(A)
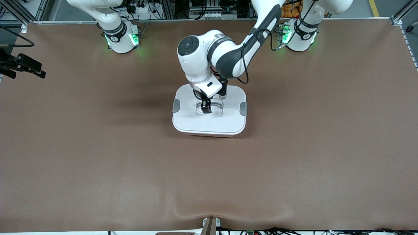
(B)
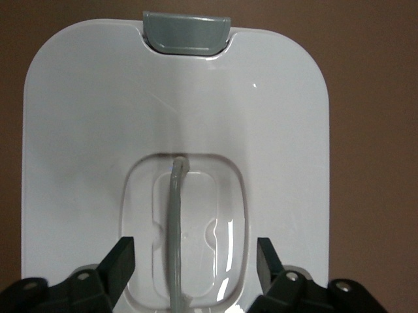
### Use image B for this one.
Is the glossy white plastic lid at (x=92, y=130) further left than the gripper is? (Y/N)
Y

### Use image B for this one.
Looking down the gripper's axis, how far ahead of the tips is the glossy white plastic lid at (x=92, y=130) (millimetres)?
24 millimeters

